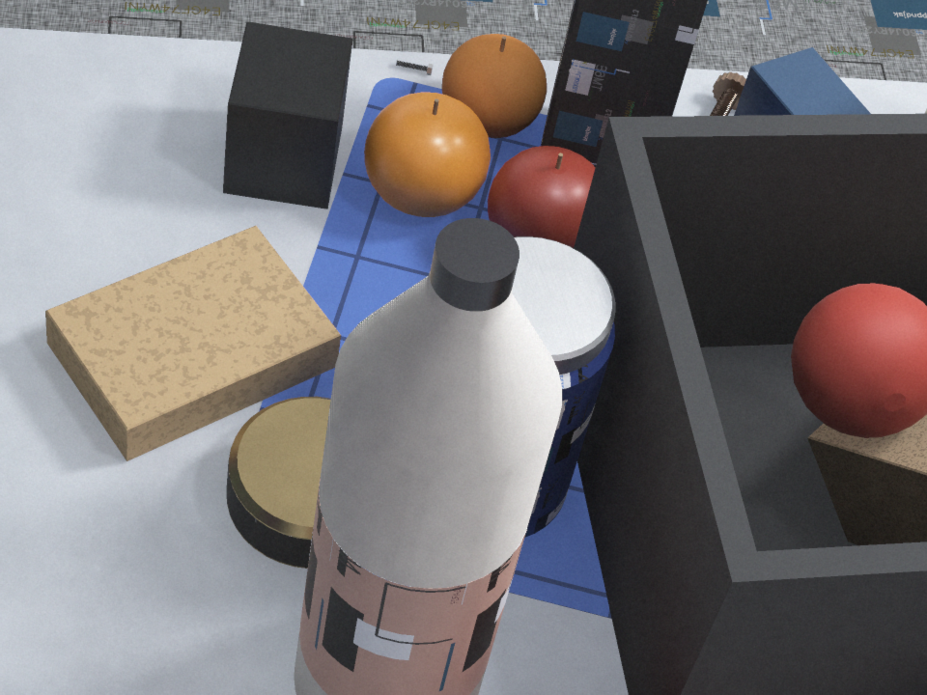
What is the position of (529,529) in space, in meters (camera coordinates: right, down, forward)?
(0.033, 0.091, 0.975)

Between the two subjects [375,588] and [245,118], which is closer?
[375,588]

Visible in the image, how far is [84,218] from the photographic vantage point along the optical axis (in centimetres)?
107.9

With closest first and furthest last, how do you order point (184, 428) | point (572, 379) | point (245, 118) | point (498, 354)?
point (498, 354), point (572, 379), point (184, 428), point (245, 118)

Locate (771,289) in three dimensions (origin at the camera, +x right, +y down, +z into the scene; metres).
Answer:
(0.164, -0.031, 1.043)

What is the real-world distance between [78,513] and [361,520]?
0.25m

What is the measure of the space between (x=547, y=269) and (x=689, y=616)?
0.565 feet

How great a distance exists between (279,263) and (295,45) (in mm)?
129

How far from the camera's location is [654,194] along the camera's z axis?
0.91 m

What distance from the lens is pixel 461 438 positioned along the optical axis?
71.4 cm

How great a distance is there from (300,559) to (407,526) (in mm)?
211

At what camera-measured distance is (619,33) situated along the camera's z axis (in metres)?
1.03

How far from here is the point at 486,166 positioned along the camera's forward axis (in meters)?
1.09

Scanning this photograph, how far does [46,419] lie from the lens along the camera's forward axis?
0.99 metres

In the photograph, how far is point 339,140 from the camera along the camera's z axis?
1.13 metres

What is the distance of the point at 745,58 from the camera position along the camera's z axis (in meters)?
2.23

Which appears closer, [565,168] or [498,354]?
[498,354]
